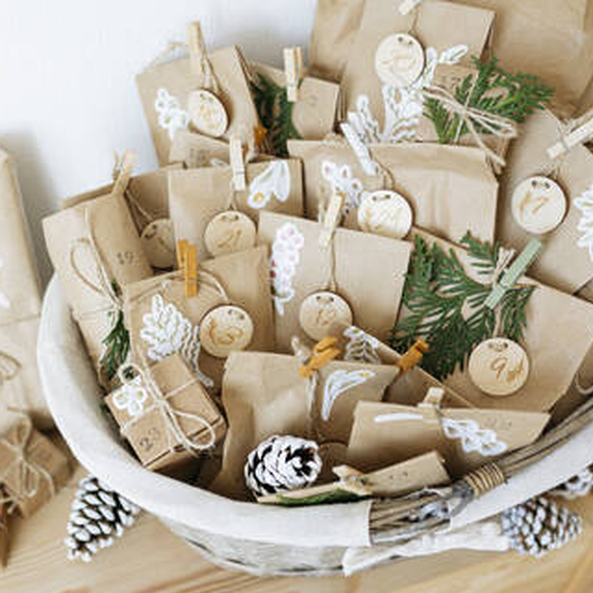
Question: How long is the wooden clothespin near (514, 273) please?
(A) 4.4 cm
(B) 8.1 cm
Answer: A

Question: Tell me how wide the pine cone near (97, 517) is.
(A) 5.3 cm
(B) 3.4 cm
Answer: B

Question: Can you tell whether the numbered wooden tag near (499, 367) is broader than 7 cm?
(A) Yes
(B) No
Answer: B

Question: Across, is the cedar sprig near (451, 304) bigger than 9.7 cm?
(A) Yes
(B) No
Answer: B

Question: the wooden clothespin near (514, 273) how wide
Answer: 0.8 cm

